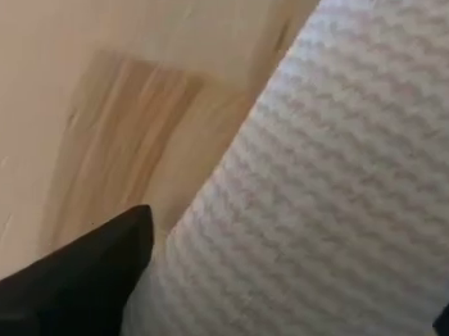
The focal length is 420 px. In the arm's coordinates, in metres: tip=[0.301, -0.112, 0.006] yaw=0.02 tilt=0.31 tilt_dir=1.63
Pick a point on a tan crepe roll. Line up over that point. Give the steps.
Tan crepe roll: at (366, 160)
Spot straight below the gripper: (279, 225)
Offset right in the picture ~ 0.011 m
Offset up in the picture ~ 0.020 m
Picture right, in the arm's axes = (cos(yaw), sin(yaw)) = (cos(0.02), sin(0.02)) = (1.000, 0.020)
Picture up, in the arm's axes = (-sin(yaw), cos(yaw)) = (-0.020, 1.000)
Move = offset right * picture right + offset up * picture up = 0.011 * (1.000, 0.020) + 0.020 * (-0.020, 1.000) = (0.011, 0.020) m
New position = tip + move = (0.301, -0.112) + (0.011, 0.020) = (0.312, -0.092) m
Distance to move = sqrt(0.011**2 + 0.020**2) = 0.023 m
Lined up before the move (within 0.02 m)? 0.023 >= 0.02, so no
